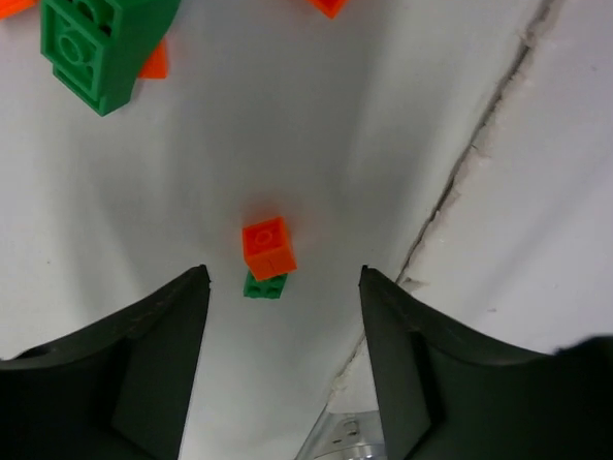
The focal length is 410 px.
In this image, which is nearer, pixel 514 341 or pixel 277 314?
pixel 277 314

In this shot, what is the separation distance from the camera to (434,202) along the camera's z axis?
0.15 meters

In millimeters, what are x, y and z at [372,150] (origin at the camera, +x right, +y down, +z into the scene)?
(22, -26, 133)

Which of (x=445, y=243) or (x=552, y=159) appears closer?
(x=552, y=159)

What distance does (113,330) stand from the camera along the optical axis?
0.09 metres

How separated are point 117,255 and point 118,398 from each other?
0.270 feet

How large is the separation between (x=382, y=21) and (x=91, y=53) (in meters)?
0.07

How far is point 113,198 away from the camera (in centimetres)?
13.1

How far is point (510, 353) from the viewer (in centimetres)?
7.0

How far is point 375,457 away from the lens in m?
0.29

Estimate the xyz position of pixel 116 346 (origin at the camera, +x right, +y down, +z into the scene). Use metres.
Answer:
(-0.037, 0.022, 0.077)

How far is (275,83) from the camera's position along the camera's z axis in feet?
0.37

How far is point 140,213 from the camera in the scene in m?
0.14

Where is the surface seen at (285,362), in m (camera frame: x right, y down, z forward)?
(-0.011, 0.071, 0.217)

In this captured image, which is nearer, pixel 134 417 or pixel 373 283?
pixel 134 417

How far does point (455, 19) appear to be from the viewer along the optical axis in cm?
10.8

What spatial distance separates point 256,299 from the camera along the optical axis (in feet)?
0.58

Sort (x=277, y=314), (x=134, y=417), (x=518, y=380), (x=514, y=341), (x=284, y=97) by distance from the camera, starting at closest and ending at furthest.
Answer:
(x=518, y=380)
(x=134, y=417)
(x=284, y=97)
(x=277, y=314)
(x=514, y=341)

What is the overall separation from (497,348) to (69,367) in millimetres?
72

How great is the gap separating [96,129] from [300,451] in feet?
0.94

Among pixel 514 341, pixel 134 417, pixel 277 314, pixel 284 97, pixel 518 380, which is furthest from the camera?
pixel 514 341

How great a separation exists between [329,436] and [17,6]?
28.3 centimetres
